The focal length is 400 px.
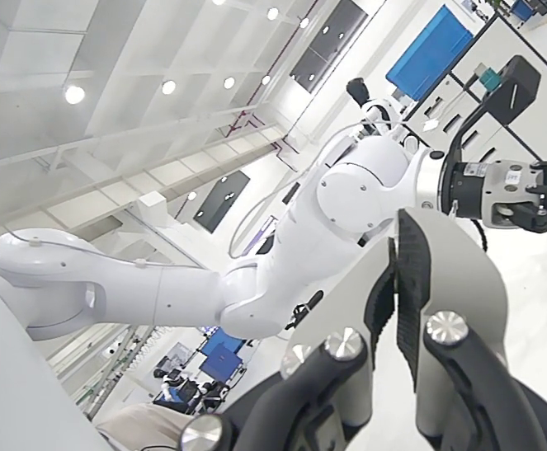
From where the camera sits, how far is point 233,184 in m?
6.074

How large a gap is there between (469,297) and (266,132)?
20.413ft

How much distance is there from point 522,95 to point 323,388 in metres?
0.316

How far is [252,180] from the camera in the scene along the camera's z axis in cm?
600.9

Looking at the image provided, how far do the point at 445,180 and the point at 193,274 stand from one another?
1.226 feet

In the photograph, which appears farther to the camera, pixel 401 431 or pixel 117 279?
pixel 117 279

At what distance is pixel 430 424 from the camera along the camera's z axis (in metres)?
0.085

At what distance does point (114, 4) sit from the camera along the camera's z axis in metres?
3.768

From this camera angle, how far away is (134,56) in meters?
4.346

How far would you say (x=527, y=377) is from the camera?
12.39 inches

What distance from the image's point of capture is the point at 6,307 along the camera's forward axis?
456 millimetres

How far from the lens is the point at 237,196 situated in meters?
6.038

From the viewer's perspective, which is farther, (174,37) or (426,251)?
(174,37)

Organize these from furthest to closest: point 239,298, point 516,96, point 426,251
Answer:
1. point 239,298
2. point 516,96
3. point 426,251

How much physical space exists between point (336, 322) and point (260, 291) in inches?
17.44

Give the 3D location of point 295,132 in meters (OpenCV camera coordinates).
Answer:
(0.345, -1.364, 5.826)

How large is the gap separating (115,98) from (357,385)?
16.263ft

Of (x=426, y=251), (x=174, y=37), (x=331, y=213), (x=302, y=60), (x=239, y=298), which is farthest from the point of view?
(x=302, y=60)

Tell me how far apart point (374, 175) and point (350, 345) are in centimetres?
32.2

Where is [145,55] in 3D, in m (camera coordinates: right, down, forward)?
(-1.266, -1.736, 4.409)

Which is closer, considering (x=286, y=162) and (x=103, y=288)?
(x=103, y=288)

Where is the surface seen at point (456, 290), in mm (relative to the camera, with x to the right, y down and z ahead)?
(44, 15, 89)

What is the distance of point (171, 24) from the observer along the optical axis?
14.256ft
